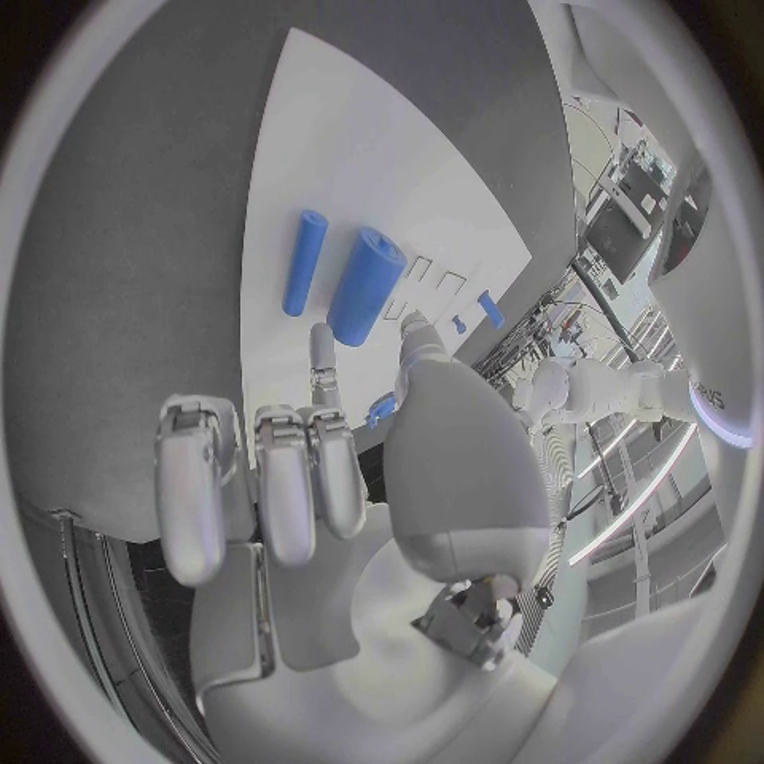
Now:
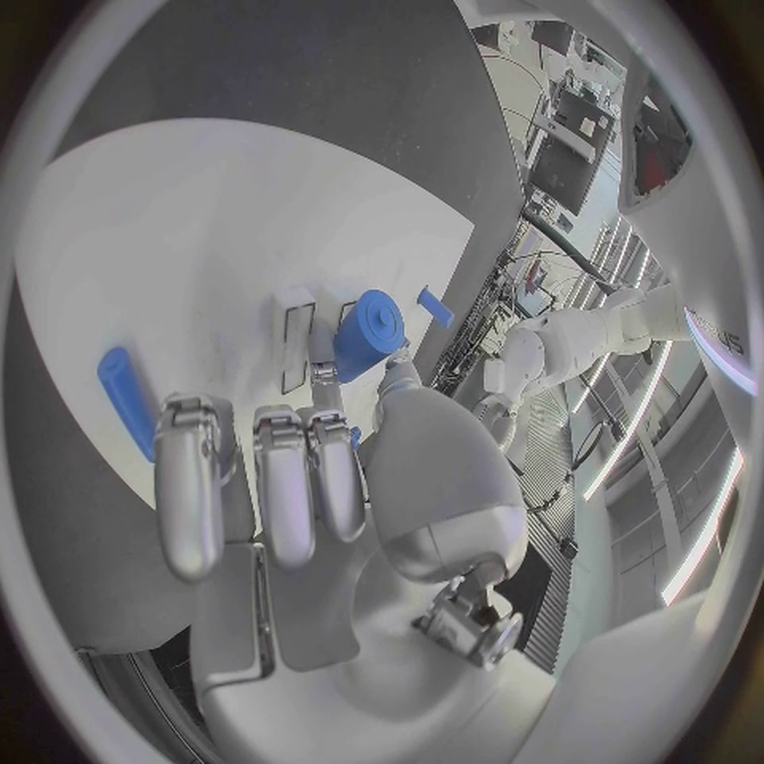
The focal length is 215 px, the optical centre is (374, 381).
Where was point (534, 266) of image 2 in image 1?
[572, 316]
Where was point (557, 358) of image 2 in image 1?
[578, 399]
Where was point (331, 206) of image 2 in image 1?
[457, 203]
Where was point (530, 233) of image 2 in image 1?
[576, 284]
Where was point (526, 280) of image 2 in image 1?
[562, 328]
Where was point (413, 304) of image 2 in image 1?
[474, 301]
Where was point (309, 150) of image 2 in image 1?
[458, 163]
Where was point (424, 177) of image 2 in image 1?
[509, 207]
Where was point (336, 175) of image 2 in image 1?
[465, 185]
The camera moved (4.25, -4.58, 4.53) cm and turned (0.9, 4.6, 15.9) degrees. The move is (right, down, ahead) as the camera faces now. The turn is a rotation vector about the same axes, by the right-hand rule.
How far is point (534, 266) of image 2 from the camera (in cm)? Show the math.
Same point in image 1: (572, 316)
Lens distortion: too large to triangulate
Depth by eye ≈ 80.6 cm
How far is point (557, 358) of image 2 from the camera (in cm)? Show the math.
Same point in image 1: (578, 399)
Lens distortion: too large to triangulate
Depth by eye ≈ 29.9 cm
